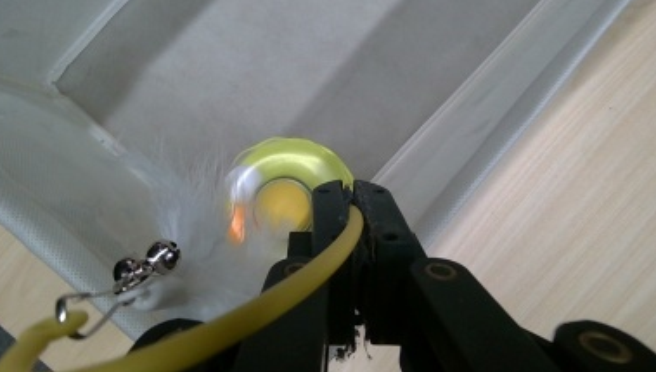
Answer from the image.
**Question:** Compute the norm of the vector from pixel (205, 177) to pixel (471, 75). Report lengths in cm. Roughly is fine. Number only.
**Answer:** 25

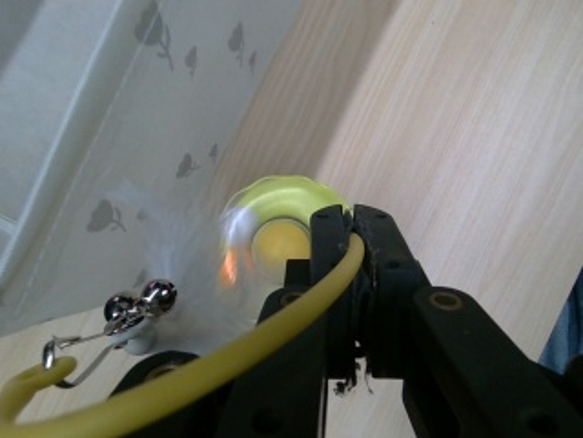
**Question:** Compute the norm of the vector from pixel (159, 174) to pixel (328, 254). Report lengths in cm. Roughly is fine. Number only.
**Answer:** 19

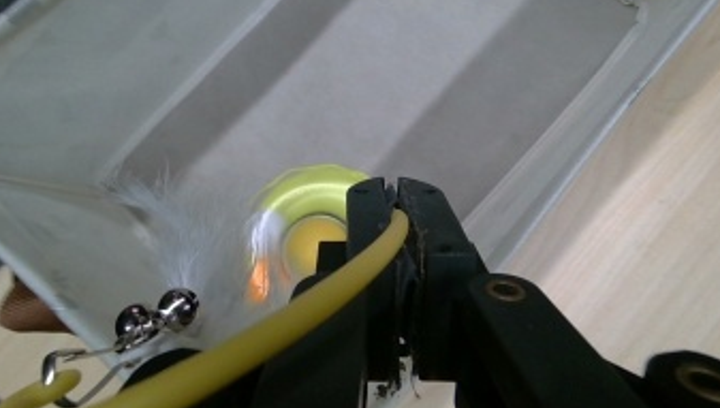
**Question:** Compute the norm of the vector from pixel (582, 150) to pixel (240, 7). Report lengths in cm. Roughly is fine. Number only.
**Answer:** 32

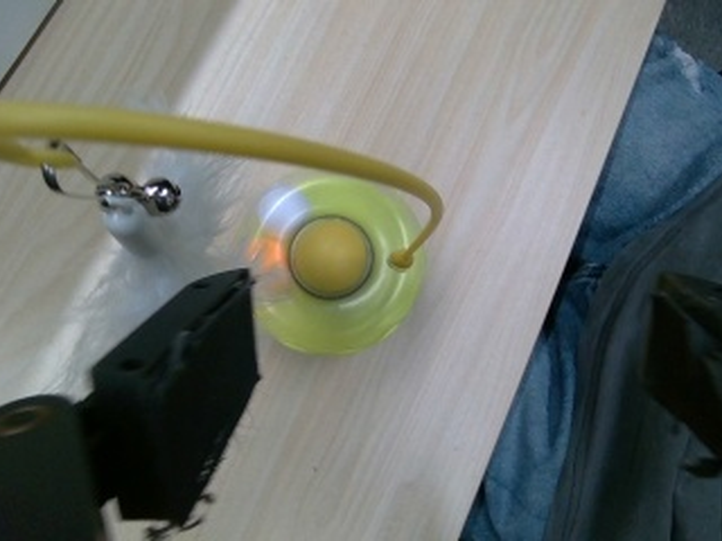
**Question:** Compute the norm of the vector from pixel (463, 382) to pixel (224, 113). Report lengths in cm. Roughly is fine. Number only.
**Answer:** 20

